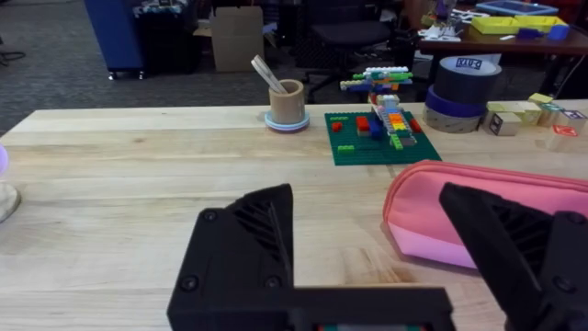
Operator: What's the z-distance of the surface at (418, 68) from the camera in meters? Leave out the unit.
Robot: 2.4
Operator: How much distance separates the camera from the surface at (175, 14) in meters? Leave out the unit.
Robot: 2.9
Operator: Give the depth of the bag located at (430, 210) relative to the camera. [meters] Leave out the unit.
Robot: 0.3
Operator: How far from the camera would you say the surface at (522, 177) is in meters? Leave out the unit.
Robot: 0.3
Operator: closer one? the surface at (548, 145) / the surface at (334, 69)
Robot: surface at (548, 145)
